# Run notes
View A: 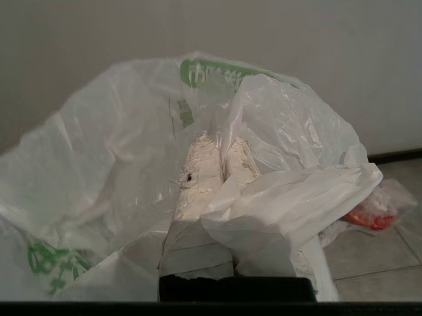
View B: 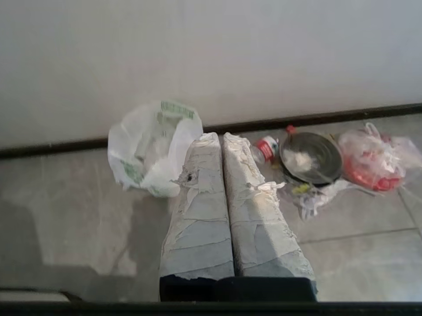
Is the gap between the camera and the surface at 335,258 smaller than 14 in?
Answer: no
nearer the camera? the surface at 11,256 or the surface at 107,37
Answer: surface at 107,37
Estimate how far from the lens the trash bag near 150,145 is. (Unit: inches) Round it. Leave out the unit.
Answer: 28
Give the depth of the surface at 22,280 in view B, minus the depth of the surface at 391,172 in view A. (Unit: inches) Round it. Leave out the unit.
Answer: -15
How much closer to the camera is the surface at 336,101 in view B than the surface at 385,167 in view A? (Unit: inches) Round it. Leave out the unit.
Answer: 7
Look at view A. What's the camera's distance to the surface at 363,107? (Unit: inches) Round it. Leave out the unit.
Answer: 35
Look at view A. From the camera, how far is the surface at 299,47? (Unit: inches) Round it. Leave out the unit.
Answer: 27
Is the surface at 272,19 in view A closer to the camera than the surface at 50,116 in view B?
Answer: yes
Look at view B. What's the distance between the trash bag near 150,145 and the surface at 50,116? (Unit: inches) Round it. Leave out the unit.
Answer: 11
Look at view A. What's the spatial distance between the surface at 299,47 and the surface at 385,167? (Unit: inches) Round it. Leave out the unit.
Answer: 25
